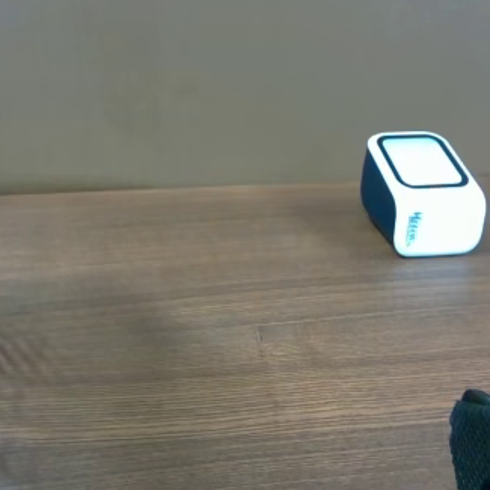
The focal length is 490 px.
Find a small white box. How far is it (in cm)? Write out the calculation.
Location: (422, 198)
Edge pixels: (361, 193), (483, 193)
Apparent size = 483 - 361 = 122 px
Actual size ≈ 12.0 cm
Depth = focal length · actual size / apparent size = 490 · 12.0 / 122 = 48.2 cm
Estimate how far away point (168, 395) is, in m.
0.325
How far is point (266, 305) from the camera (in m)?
0.411
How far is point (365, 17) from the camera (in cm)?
54.7
